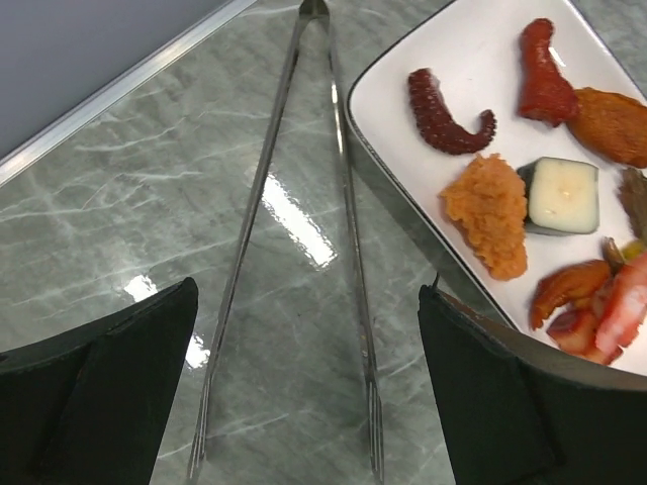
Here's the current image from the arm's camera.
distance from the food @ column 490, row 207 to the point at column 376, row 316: 9 centimeters
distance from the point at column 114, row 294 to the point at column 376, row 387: 16 centimeters
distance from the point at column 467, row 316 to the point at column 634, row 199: 21 centimeters
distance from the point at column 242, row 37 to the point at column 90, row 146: 11 centimeters
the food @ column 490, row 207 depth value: 21 centimeters
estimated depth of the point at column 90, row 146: 22 centimeters
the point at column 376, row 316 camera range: 24 centimeters
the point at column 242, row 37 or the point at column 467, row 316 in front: the point at column 467, row 316
